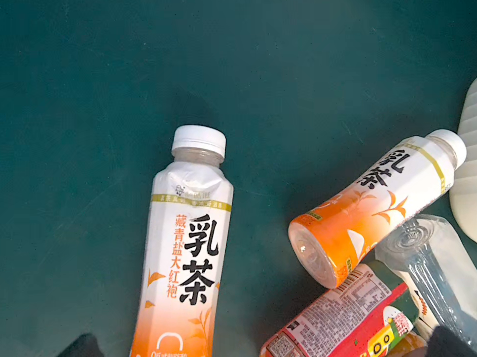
If the robot was trying to centre the red-labelled bottle at (341, 331), did its aim overshoot to the right?

no

Suppose a hand presses on the camera-view right side of the orange milk-tea bottle at (183, 265) and shoves it sideways; will the orange milk-tea bottle at (183, 265) go away from the gripper or toward the gripper?

away from the gripper

Camera's view: is leftward or rightward the way to push the orange milk-tea bottle at (183, 265) so it ends up touching the red-labelled bottle at (341, 331)?

rightward

